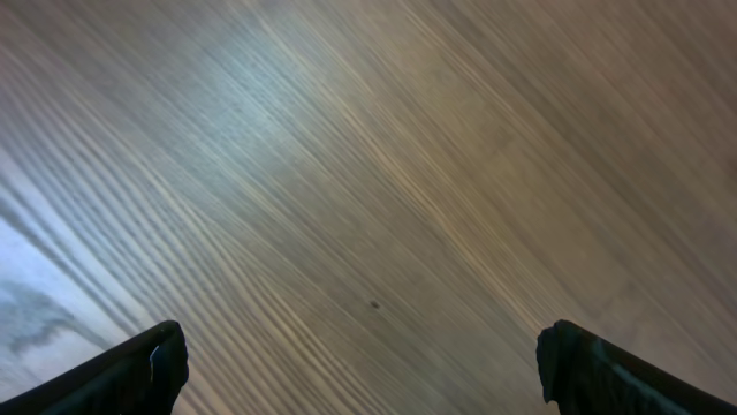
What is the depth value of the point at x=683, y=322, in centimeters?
32.9
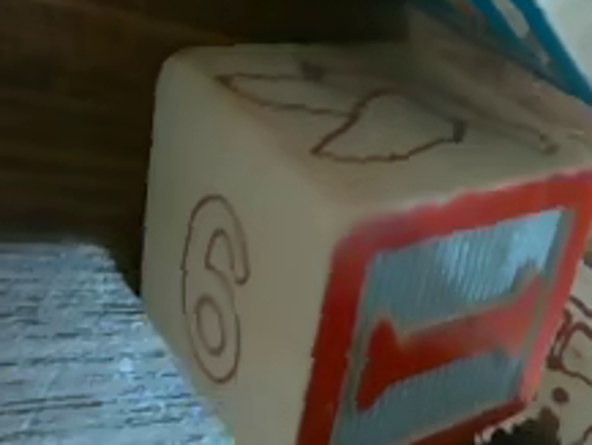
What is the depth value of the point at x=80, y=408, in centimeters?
10.1
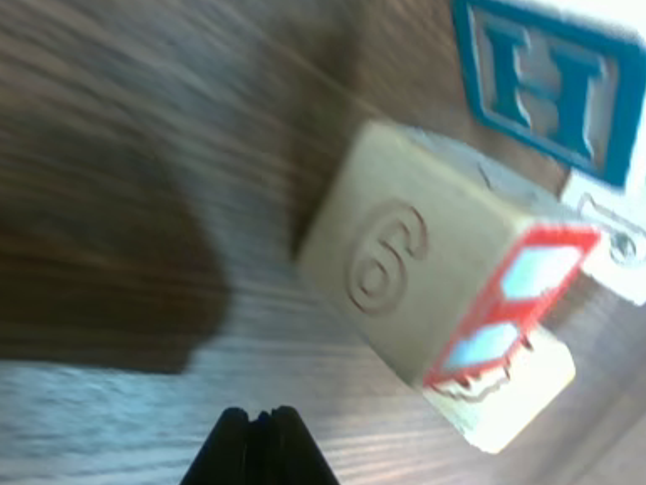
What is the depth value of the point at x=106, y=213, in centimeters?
6.5
